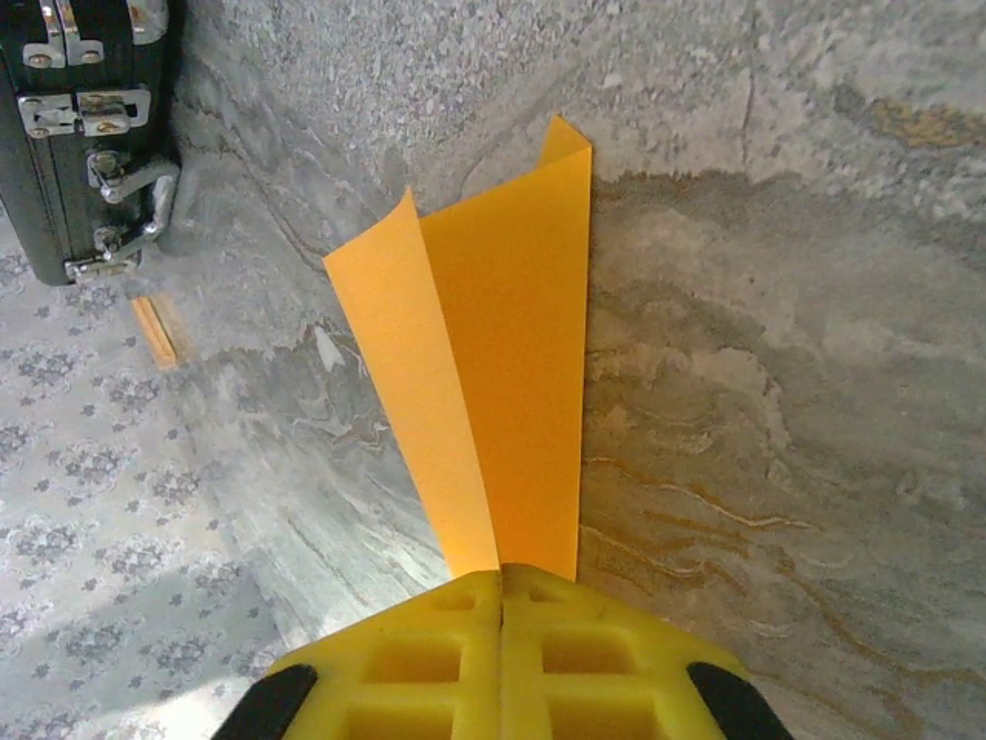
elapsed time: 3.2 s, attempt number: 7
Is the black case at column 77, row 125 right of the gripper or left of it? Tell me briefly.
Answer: Should be left.
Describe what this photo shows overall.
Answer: A yellow gripper reaches in from the bottom edge towards a folded sheet of orange paper on a grey, stone-patterned surface. Part of a dark case with metal latches and a handle is in the top left corner. Pale floral-patterned material shows along the left side.
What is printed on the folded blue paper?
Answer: The folded paper is orange, not blue, and no printing can be seen on it.
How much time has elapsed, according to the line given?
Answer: The elapsed time is 3.2 s.
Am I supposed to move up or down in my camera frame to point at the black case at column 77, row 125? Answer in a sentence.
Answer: Shift up.
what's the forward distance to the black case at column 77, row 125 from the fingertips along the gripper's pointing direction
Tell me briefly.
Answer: 6.9 inches.
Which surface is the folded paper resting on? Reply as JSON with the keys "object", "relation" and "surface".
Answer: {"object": "folded paper", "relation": "on", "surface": "grey stone-patterned surface"}
